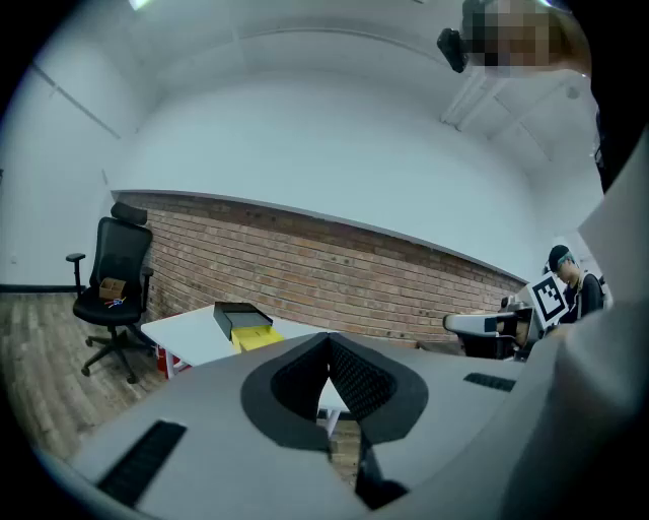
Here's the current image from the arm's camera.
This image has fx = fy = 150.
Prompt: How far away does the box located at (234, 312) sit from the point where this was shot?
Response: Somewhere near 652 mm.

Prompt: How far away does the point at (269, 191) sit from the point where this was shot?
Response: Somewhere near 846 mm.

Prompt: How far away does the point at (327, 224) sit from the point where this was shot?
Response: Somewhere near 988 mm.

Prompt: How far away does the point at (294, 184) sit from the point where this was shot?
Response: Somewhere near 855 mm.

